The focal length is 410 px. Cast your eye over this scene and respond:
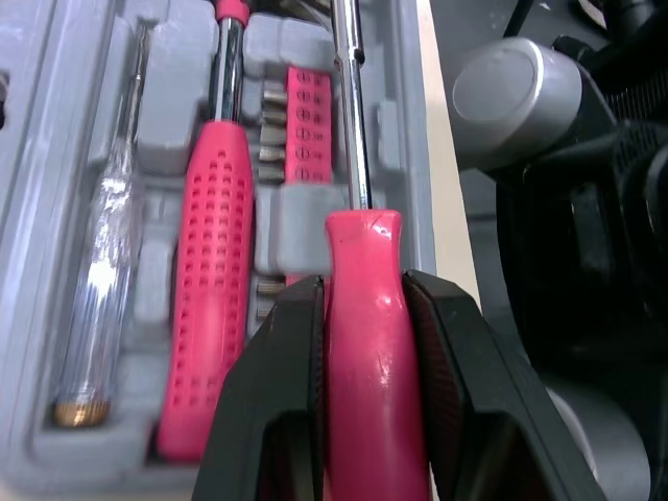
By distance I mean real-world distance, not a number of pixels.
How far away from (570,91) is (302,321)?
29.4 cm

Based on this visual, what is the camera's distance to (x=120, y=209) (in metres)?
0.12

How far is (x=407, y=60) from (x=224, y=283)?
117 millimetres

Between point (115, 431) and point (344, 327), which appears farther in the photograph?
point (115, 431)

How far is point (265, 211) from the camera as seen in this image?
0.453ft

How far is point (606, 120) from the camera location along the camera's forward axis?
287 mm

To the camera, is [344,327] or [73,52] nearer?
[344,327]

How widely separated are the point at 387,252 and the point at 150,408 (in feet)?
0.26

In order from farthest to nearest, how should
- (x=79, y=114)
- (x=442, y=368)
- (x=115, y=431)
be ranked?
(x=79, y=114) → (x=115, y=431) → (x=442, y=368)

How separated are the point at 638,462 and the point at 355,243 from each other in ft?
0.81

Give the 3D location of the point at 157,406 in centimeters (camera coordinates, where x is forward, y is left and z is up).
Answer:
(11.5, 5.0, -4.4)

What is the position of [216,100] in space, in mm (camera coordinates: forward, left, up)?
(142, 41, 52)

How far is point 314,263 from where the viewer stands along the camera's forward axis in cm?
13.1

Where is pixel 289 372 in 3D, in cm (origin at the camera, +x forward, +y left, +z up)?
(6.3, 0.7, -1.9)

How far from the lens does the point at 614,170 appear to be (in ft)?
0.75

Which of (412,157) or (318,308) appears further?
(412,157)

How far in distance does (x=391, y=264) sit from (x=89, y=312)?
0.09m

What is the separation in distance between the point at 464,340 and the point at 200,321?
0.257 feet

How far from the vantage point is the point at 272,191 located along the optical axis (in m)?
0.14

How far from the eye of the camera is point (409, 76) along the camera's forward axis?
0.541ft

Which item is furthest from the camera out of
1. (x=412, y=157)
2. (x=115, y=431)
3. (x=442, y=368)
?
(x=412, y=157)

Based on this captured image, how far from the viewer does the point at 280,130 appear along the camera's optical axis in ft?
0.48

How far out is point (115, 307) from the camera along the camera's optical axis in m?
0.12
